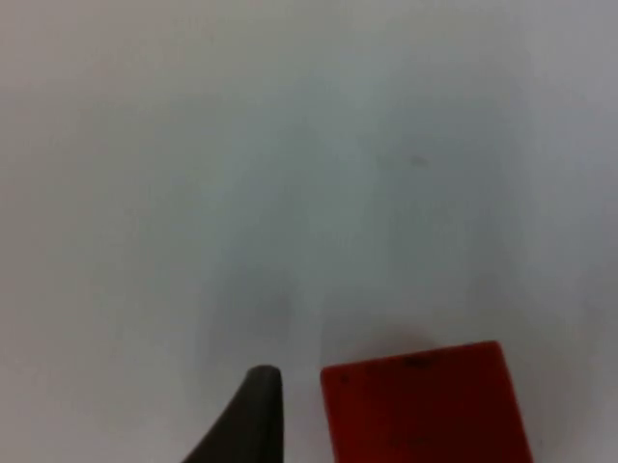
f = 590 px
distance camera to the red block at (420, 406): 14.5cm
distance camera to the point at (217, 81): 23.0cm
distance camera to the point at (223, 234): 21.1cm
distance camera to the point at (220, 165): 21.9cm
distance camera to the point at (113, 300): 20.3cm
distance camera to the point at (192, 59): 23.4cm
